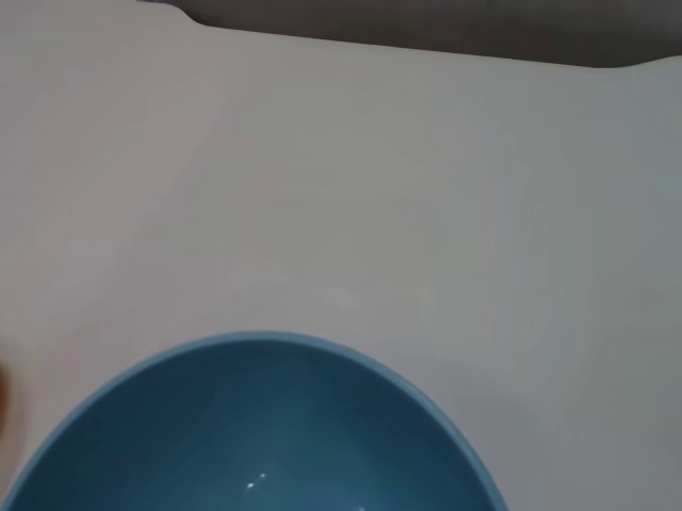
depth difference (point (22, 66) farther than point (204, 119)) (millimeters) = 67
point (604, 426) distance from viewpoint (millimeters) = 283
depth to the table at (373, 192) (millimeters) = 382
